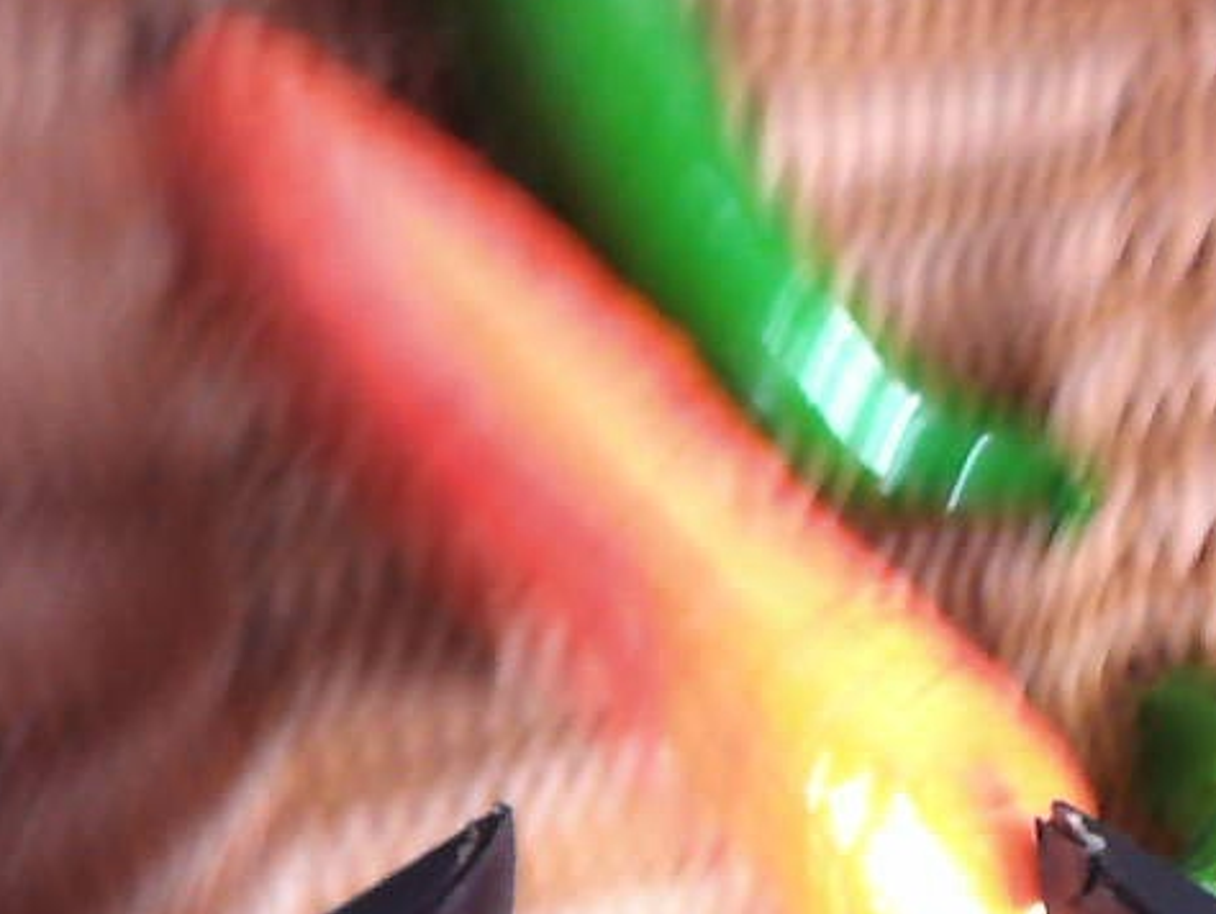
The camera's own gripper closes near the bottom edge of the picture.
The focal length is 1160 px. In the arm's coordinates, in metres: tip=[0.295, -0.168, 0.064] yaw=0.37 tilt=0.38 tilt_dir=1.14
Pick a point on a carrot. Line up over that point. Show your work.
Carrot: at (711, 612)
Where the gripper would land: (691, 776)
Offset right in the image ≈ -0.004 m
Offset up in the image ≈ 0.028 m
Image right, in the arm's axes = (cos(yaw), sin(yaw)) = (cos(0.37), sin(0.37)) = (0.932, 0.362)
Image up, in the arm's axes = (-sin(yaw), cos(yaw)) = (-0.362, 0.932)
Move = offset right × image right + offset up × image up = -0.004 × (0.932, 0.362) + 0.028 × (-0.362, 0.932) = (-0.014, 0.025) m
New position = tip + move = (0.295, -0.168) + (-0.014, 0.025) = (0.281, -0.143) m
Length of the move = √((-0.014)² + 0.025²) = 0.029 m
Lined up before the move (within 0.02 m)? 0.029 ≥ 0.02, so no
